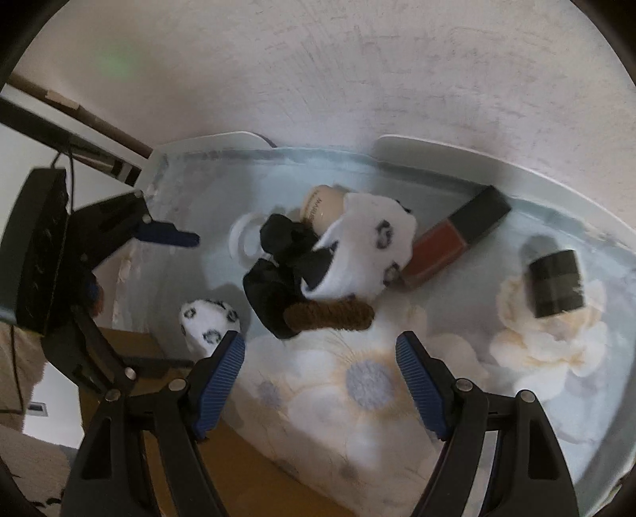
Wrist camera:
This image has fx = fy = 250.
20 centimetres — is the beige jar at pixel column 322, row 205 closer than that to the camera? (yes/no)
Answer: yes
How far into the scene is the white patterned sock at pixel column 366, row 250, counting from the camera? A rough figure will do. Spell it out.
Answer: eleven centimetres
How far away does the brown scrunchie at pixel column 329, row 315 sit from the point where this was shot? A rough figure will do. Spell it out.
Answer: twelve centimetres
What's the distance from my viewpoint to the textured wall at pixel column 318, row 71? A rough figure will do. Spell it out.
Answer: ten centimetres
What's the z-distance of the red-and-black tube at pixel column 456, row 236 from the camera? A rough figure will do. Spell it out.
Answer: eleven centimetres
